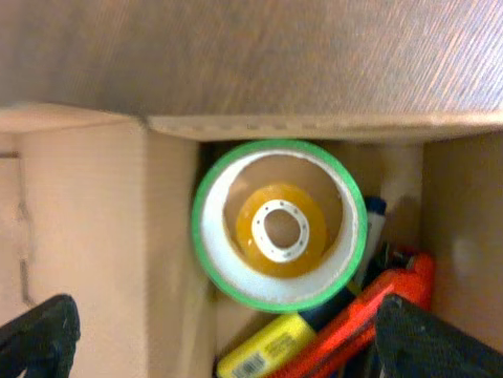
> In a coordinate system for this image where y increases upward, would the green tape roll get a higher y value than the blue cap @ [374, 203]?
No.
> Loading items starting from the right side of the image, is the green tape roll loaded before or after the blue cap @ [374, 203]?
After.
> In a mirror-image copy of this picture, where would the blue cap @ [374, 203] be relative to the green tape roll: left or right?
Left.
